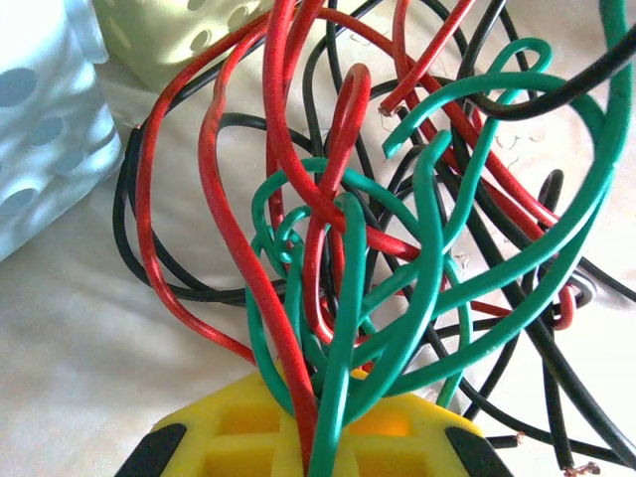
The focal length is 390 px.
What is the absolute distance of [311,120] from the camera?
137 mm

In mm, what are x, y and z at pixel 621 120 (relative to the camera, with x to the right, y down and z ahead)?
(47, -18, 58)

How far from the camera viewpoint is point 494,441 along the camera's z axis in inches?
4.90

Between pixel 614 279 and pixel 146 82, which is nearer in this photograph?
pixel 146 82

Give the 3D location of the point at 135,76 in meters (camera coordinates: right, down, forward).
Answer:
(-0.060, -0.056, 0.131)

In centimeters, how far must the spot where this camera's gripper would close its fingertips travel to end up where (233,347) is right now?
2.9

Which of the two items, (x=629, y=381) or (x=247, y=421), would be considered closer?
(x=247, y=421)

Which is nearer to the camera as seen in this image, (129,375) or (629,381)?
(129,375)

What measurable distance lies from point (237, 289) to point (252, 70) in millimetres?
81

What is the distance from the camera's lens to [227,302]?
0.114 meters

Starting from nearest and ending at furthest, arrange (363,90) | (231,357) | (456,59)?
(363,90), (231,357), (456,59)

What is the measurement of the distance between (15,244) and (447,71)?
16.6cm

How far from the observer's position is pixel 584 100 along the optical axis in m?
0.062

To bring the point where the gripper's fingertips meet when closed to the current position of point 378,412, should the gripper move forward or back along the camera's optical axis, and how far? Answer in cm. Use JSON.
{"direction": "back", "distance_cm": 2.3}

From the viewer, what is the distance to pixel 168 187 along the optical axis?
0.124 meters

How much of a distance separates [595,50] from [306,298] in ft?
0.681

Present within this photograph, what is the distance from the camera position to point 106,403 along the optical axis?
105mm

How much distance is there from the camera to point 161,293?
104 mm

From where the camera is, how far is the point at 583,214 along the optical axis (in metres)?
0.058

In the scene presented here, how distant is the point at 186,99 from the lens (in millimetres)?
133

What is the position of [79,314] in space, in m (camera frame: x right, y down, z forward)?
(-0.065, 0.020, 0.109)

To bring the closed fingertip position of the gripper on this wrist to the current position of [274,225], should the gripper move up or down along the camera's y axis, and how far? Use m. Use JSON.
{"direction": "up", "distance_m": 0.038}

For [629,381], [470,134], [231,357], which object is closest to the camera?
[470,134]

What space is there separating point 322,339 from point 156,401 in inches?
2.36

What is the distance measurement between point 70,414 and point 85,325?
23 millimetres

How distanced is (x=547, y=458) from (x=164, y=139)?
165mm

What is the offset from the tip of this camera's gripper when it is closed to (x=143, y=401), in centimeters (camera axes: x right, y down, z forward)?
(-4.7, 1.0, 1.3)
